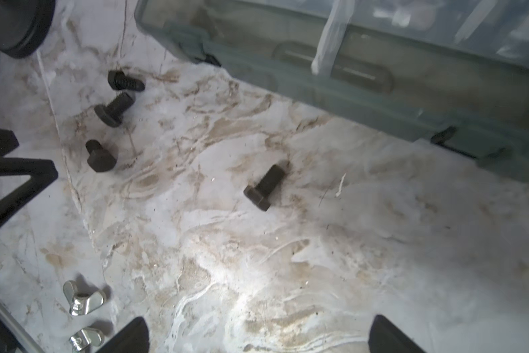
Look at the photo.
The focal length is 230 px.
how much do i slide the jaws over and up or down so they're lined up on the black screw located at (258,193)
In inches, please. Answer in JSON. Count left and down as positive.
Answer:
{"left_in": 0.1, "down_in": -0.6}
Is the black screw located at (258,193) still farther away than 3 inches along the line the tool tip is pointing? Answer in JSON.
Answer:
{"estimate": true}
